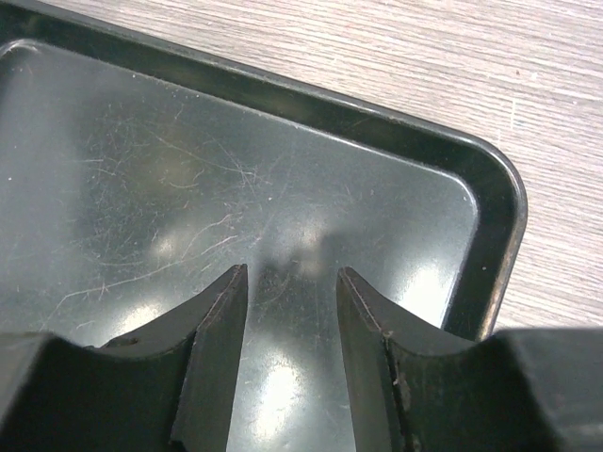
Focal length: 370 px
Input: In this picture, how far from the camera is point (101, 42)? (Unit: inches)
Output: 8.4 in.
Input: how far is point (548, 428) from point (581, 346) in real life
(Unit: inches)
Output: 0.4 in.
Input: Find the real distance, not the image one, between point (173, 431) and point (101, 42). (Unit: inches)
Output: 9.0 in.
